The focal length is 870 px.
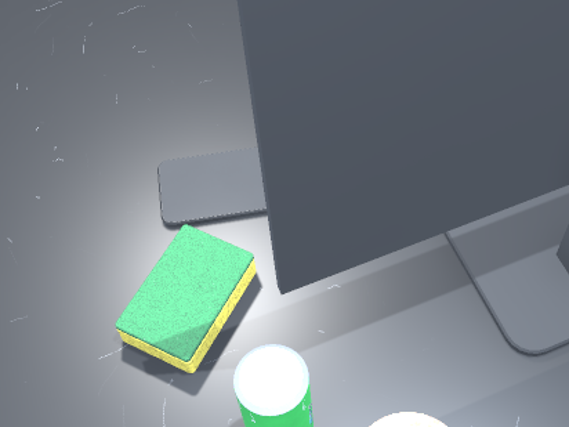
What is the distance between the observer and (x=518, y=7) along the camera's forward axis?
0.48 m

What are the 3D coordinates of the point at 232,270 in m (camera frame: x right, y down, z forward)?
(-0.046, 0.050, 0.776)

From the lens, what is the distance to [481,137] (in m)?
0.57

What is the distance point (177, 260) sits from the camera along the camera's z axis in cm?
78.5

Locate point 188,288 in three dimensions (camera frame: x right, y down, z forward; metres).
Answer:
(-0.084, 0.065, 0.770)

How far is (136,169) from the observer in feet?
2.89

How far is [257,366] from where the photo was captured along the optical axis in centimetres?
61.7

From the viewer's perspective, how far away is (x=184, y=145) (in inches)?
35.17

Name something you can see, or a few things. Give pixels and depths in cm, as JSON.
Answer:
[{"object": "monitor", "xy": [554, 24], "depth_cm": 50.1}, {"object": "can", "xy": [275, 404], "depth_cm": 60.2}, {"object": "sponge", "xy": [187, 297], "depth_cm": 76.5}]

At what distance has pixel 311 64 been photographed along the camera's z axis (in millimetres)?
451

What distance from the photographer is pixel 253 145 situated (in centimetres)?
88.8
